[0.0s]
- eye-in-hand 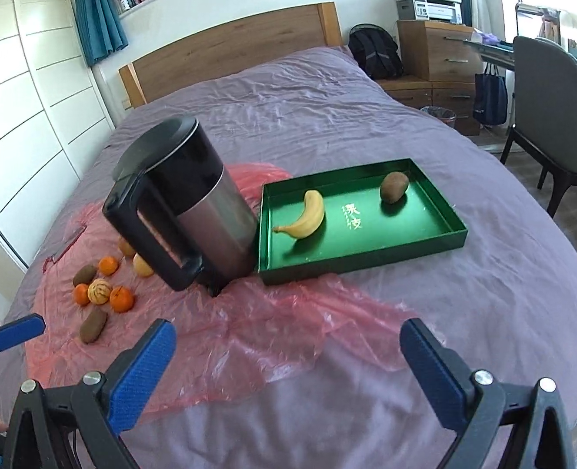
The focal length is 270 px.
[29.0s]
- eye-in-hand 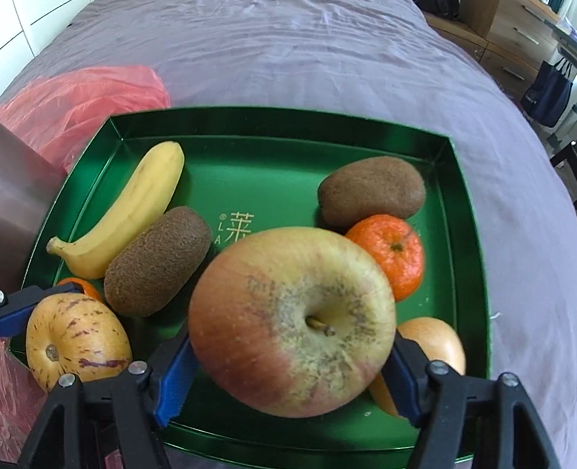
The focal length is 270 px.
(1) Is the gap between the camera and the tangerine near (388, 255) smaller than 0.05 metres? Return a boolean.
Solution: false
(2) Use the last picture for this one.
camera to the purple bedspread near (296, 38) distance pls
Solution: The purple bedspread near (296, 38) has a depth from the camera of 0.303 metres.
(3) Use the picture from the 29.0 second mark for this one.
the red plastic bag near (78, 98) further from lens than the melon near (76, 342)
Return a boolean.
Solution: true
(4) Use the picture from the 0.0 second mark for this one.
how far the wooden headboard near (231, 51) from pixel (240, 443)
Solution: The segment joining the wooden headboard near (231, 51) and pixel (240, 443) has a length of 1.916 metres.
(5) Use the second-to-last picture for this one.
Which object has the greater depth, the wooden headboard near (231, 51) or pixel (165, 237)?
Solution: Of the wooden headboard near (231, 51) and pixel (165, 237), the more distant from the viewpoint is the wooden headboard near (231, 51).
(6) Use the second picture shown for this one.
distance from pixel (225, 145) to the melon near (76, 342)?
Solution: The Euclidean distance from pixel (225, 145) to the melon near (76, 342) measures 0.172 metres.
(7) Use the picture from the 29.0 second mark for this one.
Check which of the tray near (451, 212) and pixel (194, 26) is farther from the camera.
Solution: Given the tray near (451, 212) and pixel (194, 26), the farther one from the lens is pixel (194, 26).
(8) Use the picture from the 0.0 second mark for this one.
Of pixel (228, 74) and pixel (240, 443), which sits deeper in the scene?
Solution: Comparing pixel (228, 74) with pixel (240, 443), the object at greater depth is pixel (228, 74).
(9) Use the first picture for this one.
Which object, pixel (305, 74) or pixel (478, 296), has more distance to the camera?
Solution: Of the two, pixel (305, 74) and pixel (478, 296), the farther is pixel (305, 74).
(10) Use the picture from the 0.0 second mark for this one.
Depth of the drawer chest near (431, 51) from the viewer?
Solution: From the lens, the drawer chest near (431, 51) is about 1.183 metres away.
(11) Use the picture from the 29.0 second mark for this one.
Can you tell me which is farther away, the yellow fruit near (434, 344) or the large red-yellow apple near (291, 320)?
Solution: Looking at the yellow fruit near (434, 344) and the large red-yellow apple near (291, 320), the one further back is the yellow fruit.
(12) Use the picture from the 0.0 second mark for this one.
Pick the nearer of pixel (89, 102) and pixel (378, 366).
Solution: Comparing how far pixel (89, 102) and pixel (378, 366) are from the camera, the nearer is pixel (378, 366).
